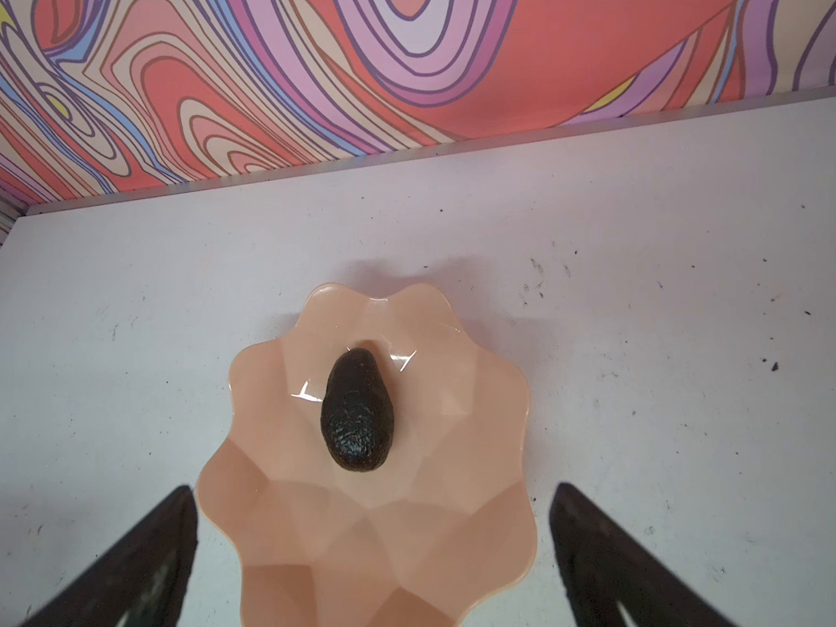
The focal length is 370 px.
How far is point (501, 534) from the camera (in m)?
0.237
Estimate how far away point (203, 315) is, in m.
0.443
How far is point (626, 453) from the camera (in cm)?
28.2
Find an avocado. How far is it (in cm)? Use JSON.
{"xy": [357, 408], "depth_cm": 28.9}
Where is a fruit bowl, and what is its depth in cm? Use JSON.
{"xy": [394, 544], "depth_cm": 28.2}
